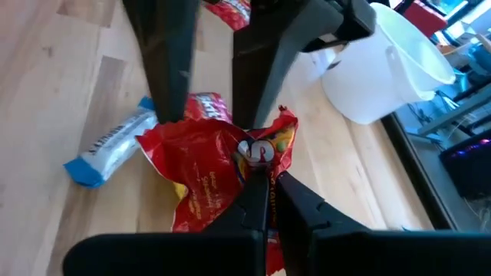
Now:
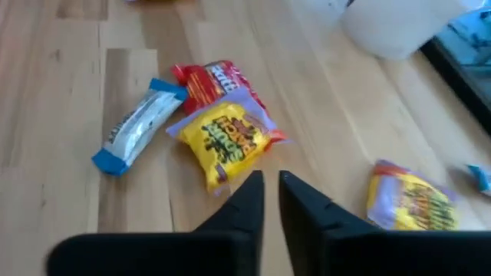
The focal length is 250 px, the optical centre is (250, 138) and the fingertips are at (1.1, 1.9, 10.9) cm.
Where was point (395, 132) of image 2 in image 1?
[351, 187]
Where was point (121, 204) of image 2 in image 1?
[86, 217]
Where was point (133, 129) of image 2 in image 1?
[117, 145]
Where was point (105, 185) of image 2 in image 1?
[73, 195]
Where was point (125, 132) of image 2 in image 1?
[109, 146]
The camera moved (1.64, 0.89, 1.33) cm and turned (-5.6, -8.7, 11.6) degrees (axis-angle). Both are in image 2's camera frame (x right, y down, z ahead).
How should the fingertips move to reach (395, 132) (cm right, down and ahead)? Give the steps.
Match in image 1: (351, 187)
Lens distortion: small
Corrected for the turn = (351, 187) rotated by (5.6, 8.7, -11.6) degrees = (403, 138)
Shift in x = 403 - 395 = 8 px, too small to triangulate
Estimated depth ~ 26.2 cm
Right of the camera = (x - centre x) * depth / focal length = (395 - 250) * 26.2 / 250 = 15.2 cm
Down from the camera = (y - centre y) * depth / focal length = (132 - 138) * 26.2 / 250 = -0.6 cm
Offset = (right, down, depth) - fingertips = (15.2, -0.6, 26.2) - (1.1, 1.9, 10.9) = (14.1, -2.5, 15.3) cm
Would closing now pinch that exact spot? no
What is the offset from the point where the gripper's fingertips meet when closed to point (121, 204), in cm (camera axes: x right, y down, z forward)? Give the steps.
Match in image 1: (86, 217)
Lens distortion: small
Corrected for the turn = (86, 217) rotated by (5.6, 8.7, -11.6) degrees = (154, 210)
Shift in x = 154 - 121 = 33 px
Pixels from centre = 154 - 250 = -96 px
Depth = (focal length * move right - pixels from centre * move ahead) / shift = (250 * 1.64 - (-96) * 1.33) / 33 = (410 - (-127.68)) / 33 = 537.68 / 33 = 16.3 cm
Right of the camera = (x - centre x) * depth / focal length = (121 - 250) * 16.3 / 250 = -8.4 cm
Down from the camera = (y - centre y) * depth / focal length = (204 - 138) * 16.3 / 250 = 4.3 cm
Offset = (right, down, depth) - fingertips = (-8.4, 4.3, 16.3) - (1.1, 1.9, 10.9) = (-9.5, 2.4, 5.4) cm
Would closing now pinch that exact spot? no
